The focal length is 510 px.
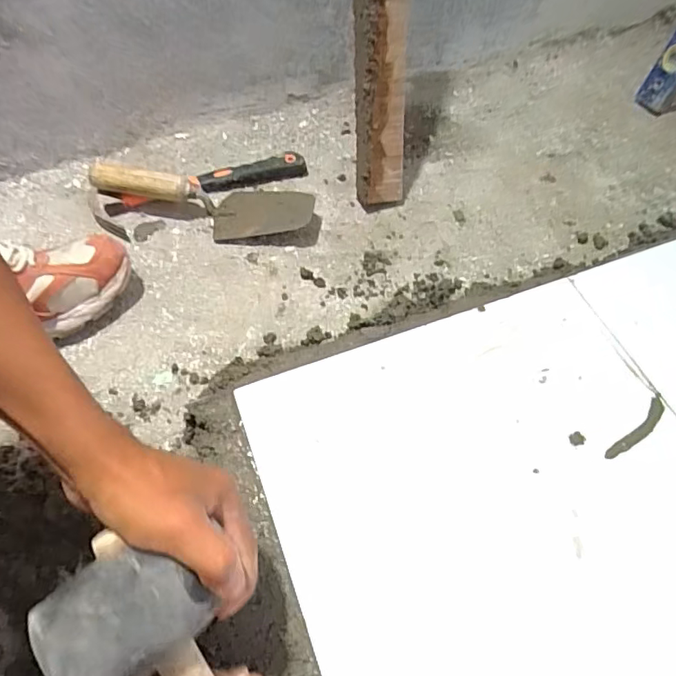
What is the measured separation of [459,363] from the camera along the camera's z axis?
0.531 metres

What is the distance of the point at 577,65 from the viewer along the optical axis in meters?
0.896

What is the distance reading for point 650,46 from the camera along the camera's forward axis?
3.009 feet

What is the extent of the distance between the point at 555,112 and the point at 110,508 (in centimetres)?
84.9

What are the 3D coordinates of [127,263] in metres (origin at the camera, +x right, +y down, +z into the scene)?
(-0.246, -0.086, 0.590)

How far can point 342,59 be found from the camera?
2.463 feet

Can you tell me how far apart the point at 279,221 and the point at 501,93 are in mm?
471

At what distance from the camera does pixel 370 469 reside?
486mm

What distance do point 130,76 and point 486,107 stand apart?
53.9 cm

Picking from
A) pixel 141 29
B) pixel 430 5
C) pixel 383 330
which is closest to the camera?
pixel 383 330

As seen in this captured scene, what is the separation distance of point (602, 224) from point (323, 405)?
0.472m

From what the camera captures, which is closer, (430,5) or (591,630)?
(591,630)

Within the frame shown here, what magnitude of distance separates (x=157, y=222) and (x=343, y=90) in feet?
1.171

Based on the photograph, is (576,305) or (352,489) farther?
(576,305)

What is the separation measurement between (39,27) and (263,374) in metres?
0.480

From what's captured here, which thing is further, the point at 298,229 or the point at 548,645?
the point at 298,229

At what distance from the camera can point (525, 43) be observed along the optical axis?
88.1 cm

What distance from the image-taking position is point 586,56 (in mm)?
909

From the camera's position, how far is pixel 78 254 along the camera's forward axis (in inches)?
21.90

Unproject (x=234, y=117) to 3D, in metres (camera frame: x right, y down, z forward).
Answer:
(-0.155, -0.329, 0.755)

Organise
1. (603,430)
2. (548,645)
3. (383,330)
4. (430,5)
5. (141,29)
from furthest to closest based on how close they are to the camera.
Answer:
(430,5), (141,29), (383,330), (603,430), (548,645)

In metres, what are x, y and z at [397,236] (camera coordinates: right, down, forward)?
(0.078, -0.133, 0.659)

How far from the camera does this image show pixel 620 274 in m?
0.600
